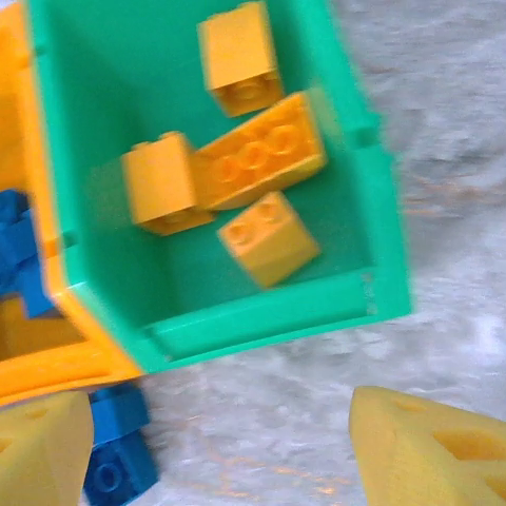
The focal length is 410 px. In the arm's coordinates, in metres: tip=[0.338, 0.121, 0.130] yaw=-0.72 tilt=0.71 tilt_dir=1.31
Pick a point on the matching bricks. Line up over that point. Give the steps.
Matching bricks: at (247, 158)
Going straight down, the gripper lands at: (306, 366)
Offset right in the picture ≈ -0.018 m
Offset up in the picture ≈ 0.099 m
Picture right, in the arm's axes = (cos(yaw), sin(yaw)) = (cos(-0.72), sin(-0.72)) = (0.752, -0.659)
Picture up, in the arm's axes = (-sin(yaw), cos(yaw)) = (0.659, 0.752)
Move = offset right · picture right + offset up · picture up = -0.018 · (0.752, -0.659) + 0.099 · (0.659, 0.752) = (0.052, 0.086) m
Target = tip + move = (0.338, 0.121) + (0.052, 0.086) = (0.390, 0.207) m
Distance to move = √(0.052² + 0.086²) = 0.100 m
Lined up before the move (within 0.02 m)? 0.100 ≥ 0.02, so no
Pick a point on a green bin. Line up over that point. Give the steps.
Green bin: at (257, 322)
Going straight down, the gripper lands at: (306, 366)
Offset right in the picture ≈ -0.012 m
Offset up in the picture ≈ 0.021 m
Picture right, in the arm's axes = (cos(yaw), sin(yaw)) = (cos(-0.72), sin(-0.72)) = (0.752, -0.659)
Picture up, in the arm's axes = (-sin(yaw), cos(yaw)) = (0.659, 0.752)
Move = offset right · picture right + offset up · picture up = -0.012 · (0.752, -0.659) + 0.021 · (0.659, 0.752) = (0.005, 0.024) m
Target = tip + move = (0.338, 0.121) + (0.005, 0.024) = (0.343, 0.145) m
Distance to move = √(0.005² + 0.024²) = 0.025 m
Lined up before the move (within 0.02 m)? 0.025 ≥ 0.02, so no
